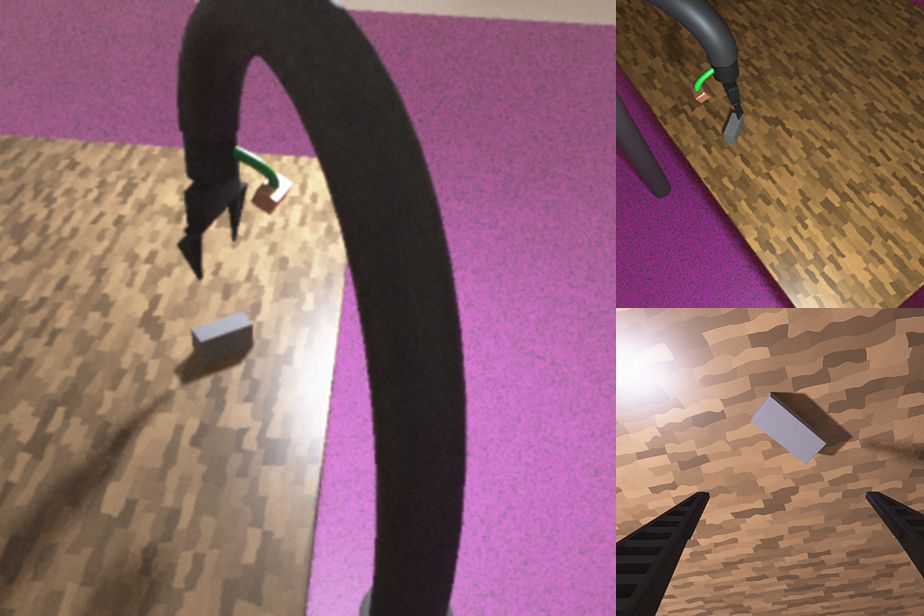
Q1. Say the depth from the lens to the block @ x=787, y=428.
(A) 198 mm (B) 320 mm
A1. (A) 198 mm

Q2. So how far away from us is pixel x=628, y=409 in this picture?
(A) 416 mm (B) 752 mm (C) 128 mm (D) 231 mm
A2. (D) 231 mm

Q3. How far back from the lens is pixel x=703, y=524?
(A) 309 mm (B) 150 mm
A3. (A) 309 mm

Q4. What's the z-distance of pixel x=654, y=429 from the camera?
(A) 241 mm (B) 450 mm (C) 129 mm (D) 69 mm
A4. (A) 241 mm

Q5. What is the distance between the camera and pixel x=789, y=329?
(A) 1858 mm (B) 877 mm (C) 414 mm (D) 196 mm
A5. (D) 196 mm

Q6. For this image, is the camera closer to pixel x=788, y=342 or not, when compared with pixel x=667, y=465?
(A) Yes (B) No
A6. (A) Yes

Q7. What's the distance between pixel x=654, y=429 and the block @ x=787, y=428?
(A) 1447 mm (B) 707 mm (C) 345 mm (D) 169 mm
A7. (D) 169 mm

